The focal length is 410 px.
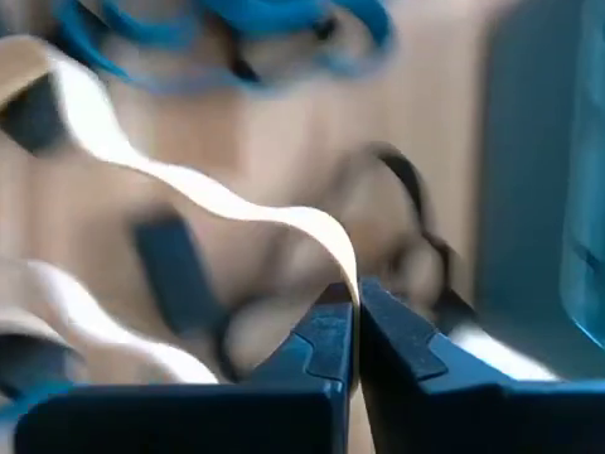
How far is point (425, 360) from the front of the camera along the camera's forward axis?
0.06m

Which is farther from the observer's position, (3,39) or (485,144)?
(485,144)

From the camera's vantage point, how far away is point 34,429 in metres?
0.04

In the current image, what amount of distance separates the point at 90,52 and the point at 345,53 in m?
0.12

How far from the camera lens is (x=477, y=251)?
0.860 ft

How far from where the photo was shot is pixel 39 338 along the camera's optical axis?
145 millimetres

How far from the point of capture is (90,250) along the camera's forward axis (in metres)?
0.17

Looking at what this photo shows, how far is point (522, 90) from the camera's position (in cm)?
22.8

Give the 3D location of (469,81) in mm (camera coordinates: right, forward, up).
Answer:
(109, 261, 95)

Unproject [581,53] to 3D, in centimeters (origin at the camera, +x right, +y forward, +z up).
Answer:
(13.7, 19.4, 8.5)

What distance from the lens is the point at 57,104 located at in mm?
149

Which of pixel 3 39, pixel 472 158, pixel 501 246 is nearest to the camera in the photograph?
pixel 3 39

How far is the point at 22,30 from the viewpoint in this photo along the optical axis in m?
0.15

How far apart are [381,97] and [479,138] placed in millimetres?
79

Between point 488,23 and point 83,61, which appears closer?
point 83,61

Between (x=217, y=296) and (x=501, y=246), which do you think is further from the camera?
(x=501, y=246)

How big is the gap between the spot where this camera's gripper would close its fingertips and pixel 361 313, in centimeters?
2.4

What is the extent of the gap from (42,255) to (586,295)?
0.39 m

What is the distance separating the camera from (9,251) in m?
0.15

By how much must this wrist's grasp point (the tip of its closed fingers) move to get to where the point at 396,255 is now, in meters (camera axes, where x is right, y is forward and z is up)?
(0.042, 0.133, 0.002)

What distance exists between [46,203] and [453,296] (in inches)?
8.65

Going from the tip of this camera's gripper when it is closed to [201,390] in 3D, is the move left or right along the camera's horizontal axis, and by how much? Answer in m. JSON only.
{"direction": "left", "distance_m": 0.023}

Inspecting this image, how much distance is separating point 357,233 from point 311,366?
0.556 ft

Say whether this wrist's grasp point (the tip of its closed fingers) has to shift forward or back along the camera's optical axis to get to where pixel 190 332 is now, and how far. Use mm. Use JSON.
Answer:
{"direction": "forward", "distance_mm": 65}

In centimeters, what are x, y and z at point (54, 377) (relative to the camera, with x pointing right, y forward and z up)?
(-8.6, 14.4, -5.2)

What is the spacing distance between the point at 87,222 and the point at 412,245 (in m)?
0.17

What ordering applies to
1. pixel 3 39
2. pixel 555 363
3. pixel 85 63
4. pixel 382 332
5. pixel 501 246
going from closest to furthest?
pixel 382 332
pixel 3 39
pixel 85 63
pixel 555 363
pixel 501 246
